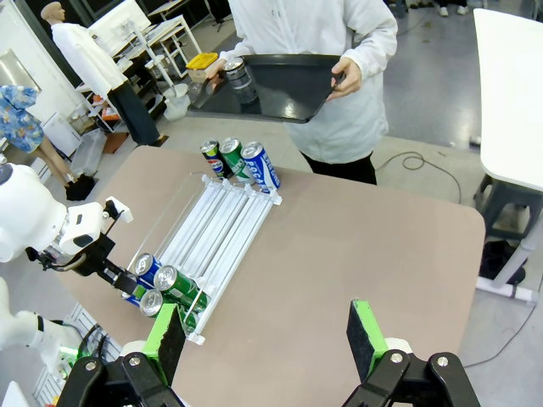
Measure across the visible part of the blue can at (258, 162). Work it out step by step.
Actual size ≈ 12.3 cm
Edge pixels: (248, 144), (272, 188)
Apparent size = sqrt((272 - 248)^2 + (188 - 144)^2) = 50 px
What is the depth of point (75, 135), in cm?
313.4
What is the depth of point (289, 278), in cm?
64.1
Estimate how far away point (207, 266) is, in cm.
74.7
